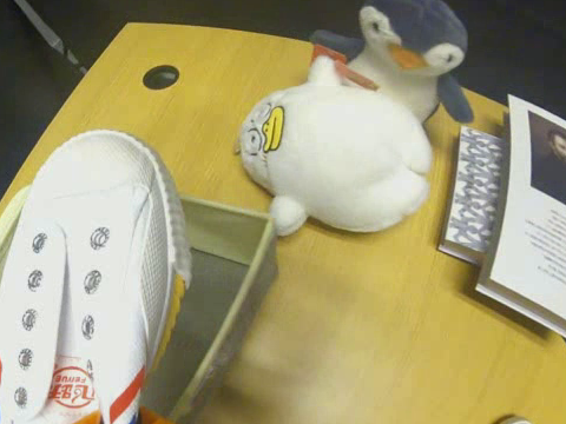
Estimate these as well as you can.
Next, the distance between point (175, 171) and the wooden table at (369, 340). I need it in cm. I get 31.9 cm.
How far away does the wooden table at (369, 340) sit from the point where this was shot, in cm? I'd estimate 36.7 cm.
Let me know the depth of the white shoe at (74, 293). I need it in cm. Around 12.0 cm.
I'd like the distance from the camera to point (191, 47). I need it in cm. Point (191, 47) sits about 59.3 cm away.
Report the depth difference of point (60, 136) with respect to the storage box at (232, 275). I need it in cm. By about 12.3 cm.
